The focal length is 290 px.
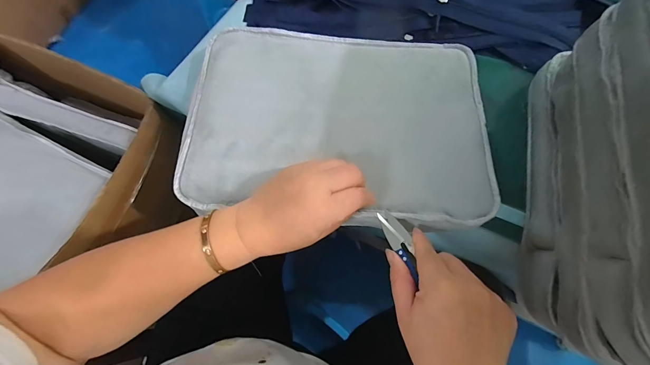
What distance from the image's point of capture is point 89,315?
0.763 ft

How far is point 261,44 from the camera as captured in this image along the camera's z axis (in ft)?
1.28

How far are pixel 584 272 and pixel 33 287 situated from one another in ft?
1.52

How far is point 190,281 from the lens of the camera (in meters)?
0.29

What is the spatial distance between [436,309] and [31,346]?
298 millimetres

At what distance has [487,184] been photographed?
0.32 metres

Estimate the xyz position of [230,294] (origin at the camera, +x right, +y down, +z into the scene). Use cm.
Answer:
(-17.0, 20.0, 52.3)

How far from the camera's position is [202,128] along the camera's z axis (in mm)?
356

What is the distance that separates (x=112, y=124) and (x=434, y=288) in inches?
22.60

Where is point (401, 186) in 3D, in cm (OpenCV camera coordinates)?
(8.3, 0.5, 32.0)

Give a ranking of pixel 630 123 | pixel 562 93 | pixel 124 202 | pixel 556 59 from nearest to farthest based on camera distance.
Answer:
pixel 630 123
pixel 562 93
pixel 556 59
pixel 124 202

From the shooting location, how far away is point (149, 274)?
0.845 ft

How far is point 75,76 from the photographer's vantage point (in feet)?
2.24

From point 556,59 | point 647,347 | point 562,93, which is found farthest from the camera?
point 556,59

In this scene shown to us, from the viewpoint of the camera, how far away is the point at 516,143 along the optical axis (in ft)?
1.28

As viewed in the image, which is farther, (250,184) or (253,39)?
(253,39)

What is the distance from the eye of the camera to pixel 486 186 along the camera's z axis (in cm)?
31.9

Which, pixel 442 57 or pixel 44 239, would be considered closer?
pixel 442 57

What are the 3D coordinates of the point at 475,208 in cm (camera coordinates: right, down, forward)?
(15.8, 2.7, 30.8)

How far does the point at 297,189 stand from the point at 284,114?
14.5 centimetres

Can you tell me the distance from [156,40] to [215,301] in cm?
186.0

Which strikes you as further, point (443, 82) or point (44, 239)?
point (44, 239)

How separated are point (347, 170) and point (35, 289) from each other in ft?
0.90
